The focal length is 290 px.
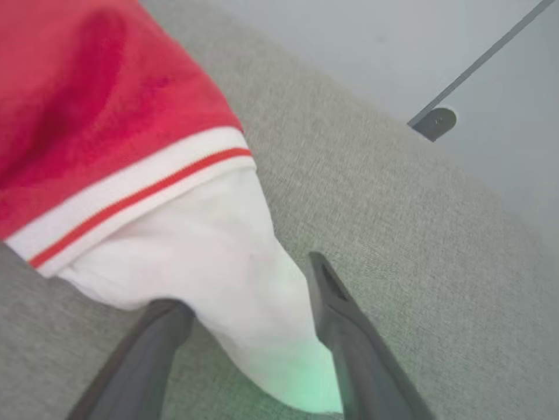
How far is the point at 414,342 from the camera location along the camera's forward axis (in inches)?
5.90

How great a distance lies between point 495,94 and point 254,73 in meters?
0.323

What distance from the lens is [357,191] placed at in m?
0.175

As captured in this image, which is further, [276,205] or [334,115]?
[334,115]

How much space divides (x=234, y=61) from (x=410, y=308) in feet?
0.583

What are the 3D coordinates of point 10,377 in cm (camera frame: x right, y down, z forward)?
(-9.4, 5.9, 8.8)

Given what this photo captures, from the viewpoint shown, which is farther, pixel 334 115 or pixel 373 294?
pixel 334 115

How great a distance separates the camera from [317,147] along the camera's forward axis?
0.584 feet

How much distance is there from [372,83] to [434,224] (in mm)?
269

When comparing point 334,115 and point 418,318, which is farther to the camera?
point 334,115

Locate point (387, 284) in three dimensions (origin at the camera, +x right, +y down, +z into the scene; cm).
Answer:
(5.6, 3.9, 15.7)

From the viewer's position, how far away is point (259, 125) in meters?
0.167

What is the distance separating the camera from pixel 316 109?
19.2 cm

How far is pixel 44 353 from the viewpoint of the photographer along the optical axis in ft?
0.306

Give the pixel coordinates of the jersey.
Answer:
(23,98)

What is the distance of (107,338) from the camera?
0.335ft

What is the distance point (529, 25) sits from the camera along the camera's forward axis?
286 mm

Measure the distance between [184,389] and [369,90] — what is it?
0.405 m
